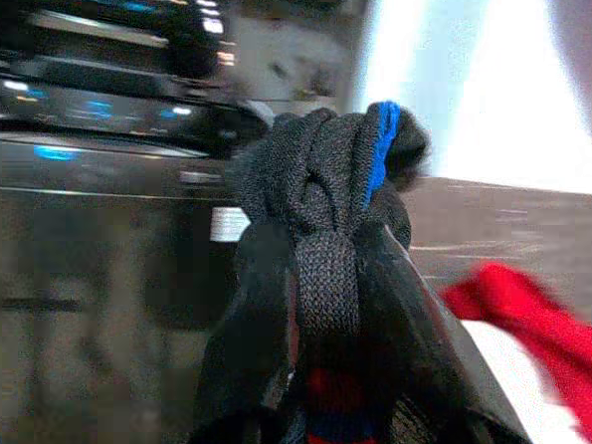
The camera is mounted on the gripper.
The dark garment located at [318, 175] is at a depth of 4 inches.
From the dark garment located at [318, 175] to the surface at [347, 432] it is 2 inches.
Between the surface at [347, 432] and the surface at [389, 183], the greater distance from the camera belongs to the surface at [389, 183].
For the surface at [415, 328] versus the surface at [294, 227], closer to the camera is the surface at [415, 328].
